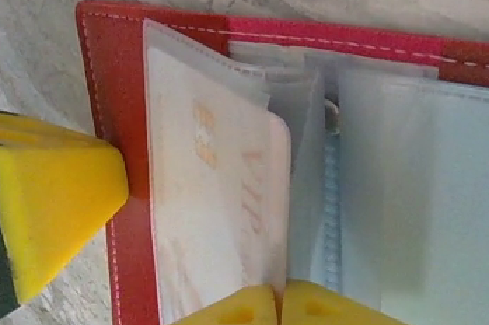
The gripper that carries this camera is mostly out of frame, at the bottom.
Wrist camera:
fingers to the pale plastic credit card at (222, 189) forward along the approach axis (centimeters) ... 2
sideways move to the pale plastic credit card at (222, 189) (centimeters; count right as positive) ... -1
